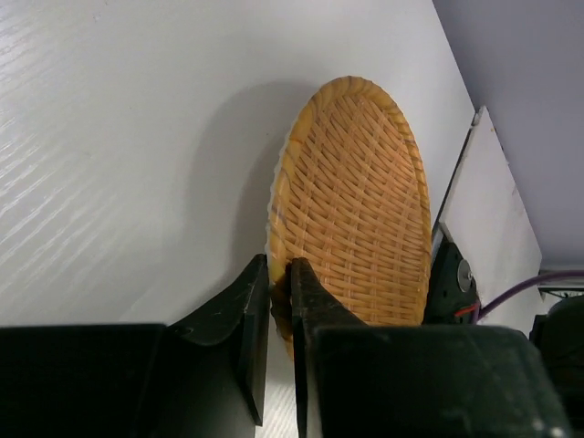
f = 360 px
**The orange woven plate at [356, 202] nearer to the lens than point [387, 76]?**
yes

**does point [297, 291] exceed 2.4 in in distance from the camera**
yes

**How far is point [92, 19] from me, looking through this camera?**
12.7 cm

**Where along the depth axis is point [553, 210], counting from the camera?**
46.8 cm

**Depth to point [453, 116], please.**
34.9 cm

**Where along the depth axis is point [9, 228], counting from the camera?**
10.6 cm

